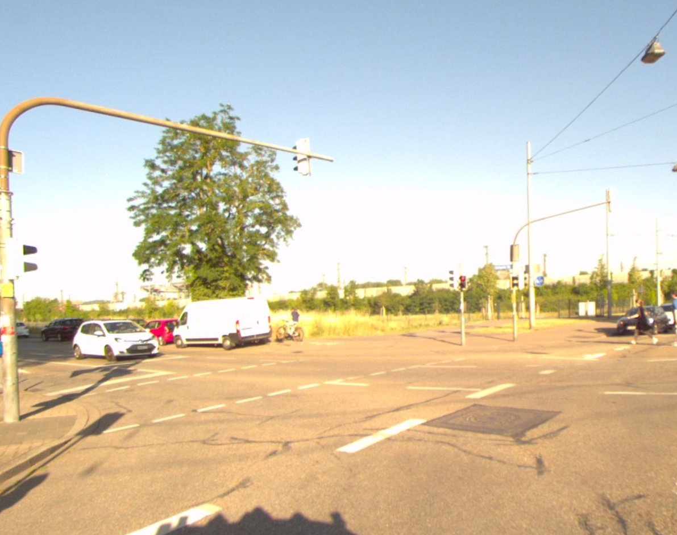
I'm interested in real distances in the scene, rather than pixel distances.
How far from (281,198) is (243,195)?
242 centimetres

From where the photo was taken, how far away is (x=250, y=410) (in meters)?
9.19

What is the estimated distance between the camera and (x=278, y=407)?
913cm

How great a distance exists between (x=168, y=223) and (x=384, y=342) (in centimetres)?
1785

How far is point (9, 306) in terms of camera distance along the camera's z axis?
30.7 ft

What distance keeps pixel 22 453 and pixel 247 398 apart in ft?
12.6

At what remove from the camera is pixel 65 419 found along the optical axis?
10.0 m

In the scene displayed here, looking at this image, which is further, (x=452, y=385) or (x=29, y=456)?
(x=452, y=385)

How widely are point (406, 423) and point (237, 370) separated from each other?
9.35 m

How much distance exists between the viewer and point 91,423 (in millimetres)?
9536

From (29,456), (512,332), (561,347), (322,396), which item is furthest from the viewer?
(512,332)

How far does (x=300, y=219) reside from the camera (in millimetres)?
43046

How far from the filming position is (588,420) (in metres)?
6.25

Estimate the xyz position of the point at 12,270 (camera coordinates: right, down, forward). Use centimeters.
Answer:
(-479, 12, 908)

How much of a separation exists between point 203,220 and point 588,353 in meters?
26.1

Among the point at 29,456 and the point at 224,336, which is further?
the point at 224,336

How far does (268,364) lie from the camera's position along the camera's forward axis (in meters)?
16.6

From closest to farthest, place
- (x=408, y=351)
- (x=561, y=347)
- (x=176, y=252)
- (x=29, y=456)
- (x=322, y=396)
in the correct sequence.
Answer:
(x=29, y=456) < (x=322, y=396) < (x=561, y=347) < (x=408, y=351) < (x=176, y=252)

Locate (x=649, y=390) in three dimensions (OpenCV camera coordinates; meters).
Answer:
(5.40, 2.10, 7.94)

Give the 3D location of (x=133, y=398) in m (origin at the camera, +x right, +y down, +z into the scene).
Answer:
(-4.20, 2.87, 11.97)

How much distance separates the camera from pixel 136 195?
1557 inches

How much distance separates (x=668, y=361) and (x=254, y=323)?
19029mm
